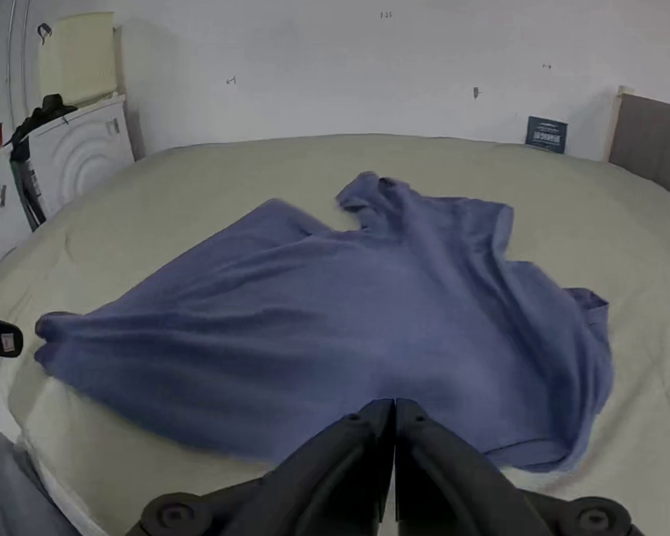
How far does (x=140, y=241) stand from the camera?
422mm

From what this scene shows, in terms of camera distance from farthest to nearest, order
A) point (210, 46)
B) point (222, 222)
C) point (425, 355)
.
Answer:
point (210, 46)
point (222, 222)
point (425, 355)

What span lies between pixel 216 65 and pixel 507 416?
1439 millimetres

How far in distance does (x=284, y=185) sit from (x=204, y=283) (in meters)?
0.31

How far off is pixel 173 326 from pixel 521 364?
0.30 metres

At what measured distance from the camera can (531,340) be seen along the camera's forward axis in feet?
0.62

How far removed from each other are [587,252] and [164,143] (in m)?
1.69

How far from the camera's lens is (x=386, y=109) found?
0.98 m

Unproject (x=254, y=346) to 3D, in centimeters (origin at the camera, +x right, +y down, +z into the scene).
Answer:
(-6.5, 6.1, 22.2)

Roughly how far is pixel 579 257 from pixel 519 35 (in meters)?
0.97

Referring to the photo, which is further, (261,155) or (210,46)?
(210,46)

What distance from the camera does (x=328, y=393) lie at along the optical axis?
0.625ft

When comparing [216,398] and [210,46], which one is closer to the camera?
[216,398]

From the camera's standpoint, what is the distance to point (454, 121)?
3.079 ft

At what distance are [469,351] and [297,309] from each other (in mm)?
144

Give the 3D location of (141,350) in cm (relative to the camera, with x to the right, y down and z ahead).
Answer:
(-17.7, 7.0, 22.3)

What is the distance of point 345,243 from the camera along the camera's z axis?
0.31 m

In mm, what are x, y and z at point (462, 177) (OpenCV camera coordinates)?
(252, -187, 530)

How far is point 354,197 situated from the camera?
0.41 m

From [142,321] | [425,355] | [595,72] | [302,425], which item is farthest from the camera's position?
[595,72]

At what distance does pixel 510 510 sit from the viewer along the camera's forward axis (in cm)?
3.8

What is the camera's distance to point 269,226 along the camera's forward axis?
1.224 feet
